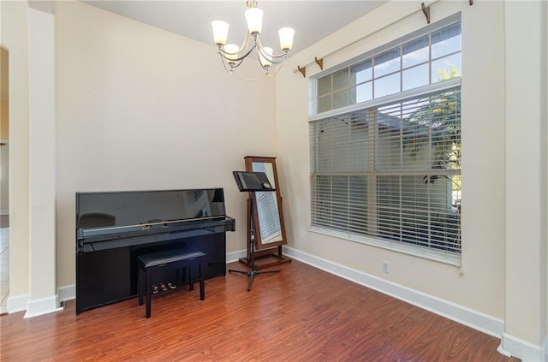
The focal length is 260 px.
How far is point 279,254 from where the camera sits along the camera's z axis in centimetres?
393

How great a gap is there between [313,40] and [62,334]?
412 centimetres

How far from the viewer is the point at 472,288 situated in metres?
2.19

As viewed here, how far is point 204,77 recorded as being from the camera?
357 centimetres

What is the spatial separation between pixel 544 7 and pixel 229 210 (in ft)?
11.9

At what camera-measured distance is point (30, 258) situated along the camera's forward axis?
7.87ft

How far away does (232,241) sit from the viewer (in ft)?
12.6

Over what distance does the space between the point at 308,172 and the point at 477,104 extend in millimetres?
2064

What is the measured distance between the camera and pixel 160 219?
2719 millimetres

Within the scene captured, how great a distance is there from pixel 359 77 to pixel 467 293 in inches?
98.7

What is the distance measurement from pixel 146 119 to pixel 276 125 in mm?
1971

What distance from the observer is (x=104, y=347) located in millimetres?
1936

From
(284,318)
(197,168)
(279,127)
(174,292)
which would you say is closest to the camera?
(284,318)

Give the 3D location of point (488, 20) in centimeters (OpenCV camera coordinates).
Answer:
(171, -127, 205)

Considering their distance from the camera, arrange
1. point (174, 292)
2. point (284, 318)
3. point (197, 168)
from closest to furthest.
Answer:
point (284, 318), point (174, 292), point (197, 168)

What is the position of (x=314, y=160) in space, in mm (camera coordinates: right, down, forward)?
(585, -295, 3709)

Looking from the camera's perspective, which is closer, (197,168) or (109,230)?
(109,230)

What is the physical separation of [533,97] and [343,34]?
6.87 feet

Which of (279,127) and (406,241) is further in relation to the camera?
(279,127)

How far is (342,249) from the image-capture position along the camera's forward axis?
329cm

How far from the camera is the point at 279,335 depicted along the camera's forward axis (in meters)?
2.09

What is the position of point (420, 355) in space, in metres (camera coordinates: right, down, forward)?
(1.05, 1.25, 1.85)

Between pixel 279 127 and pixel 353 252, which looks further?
pixel 279 127
